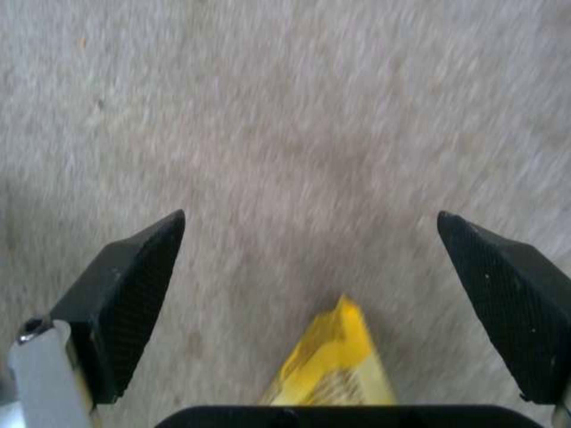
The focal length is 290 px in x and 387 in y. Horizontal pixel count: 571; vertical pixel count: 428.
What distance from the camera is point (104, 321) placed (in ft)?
0.236

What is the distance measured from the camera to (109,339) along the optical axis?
0.242 feet

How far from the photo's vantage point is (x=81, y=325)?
69mm

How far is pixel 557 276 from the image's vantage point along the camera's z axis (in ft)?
0.261

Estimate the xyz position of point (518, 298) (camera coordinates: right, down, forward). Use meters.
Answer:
(0.066, 0.017, 0.081)

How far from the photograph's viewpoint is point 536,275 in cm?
7.9

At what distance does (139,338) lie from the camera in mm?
88

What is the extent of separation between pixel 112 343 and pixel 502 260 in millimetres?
112

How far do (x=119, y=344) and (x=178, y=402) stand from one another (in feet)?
0.442

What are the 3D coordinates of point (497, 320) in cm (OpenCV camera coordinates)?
(6.6, 2.4, 8.9)

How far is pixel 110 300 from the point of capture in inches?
2.93

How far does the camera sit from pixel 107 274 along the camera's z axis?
0.267 feet

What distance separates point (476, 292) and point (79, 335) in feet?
0.388

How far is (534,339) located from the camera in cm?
7.6

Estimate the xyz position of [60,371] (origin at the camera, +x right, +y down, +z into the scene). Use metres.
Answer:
(-0.048, 0.025, 0.061)
